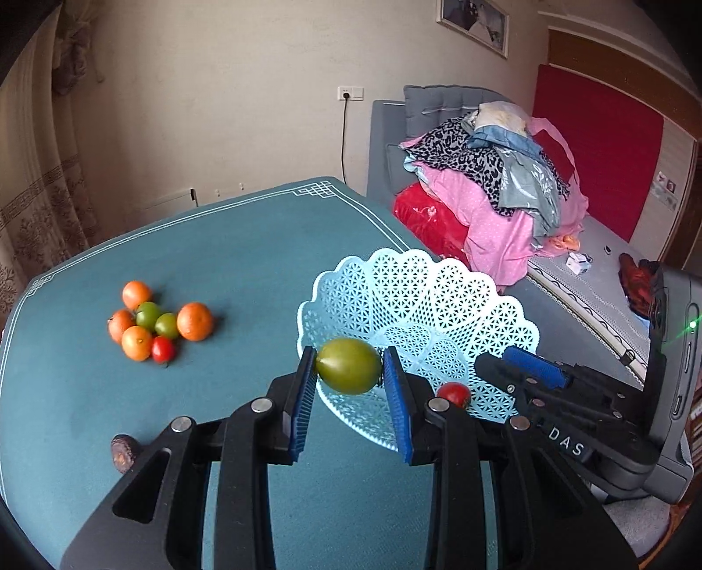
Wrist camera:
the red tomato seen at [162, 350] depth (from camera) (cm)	21.4
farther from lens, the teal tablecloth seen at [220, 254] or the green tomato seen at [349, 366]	teal tablecloth
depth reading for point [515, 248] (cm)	102.7
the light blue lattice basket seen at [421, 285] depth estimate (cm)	29.3
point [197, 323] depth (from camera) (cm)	23.4
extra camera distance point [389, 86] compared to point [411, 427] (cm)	132.5
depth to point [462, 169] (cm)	117.1
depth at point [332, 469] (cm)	17.4
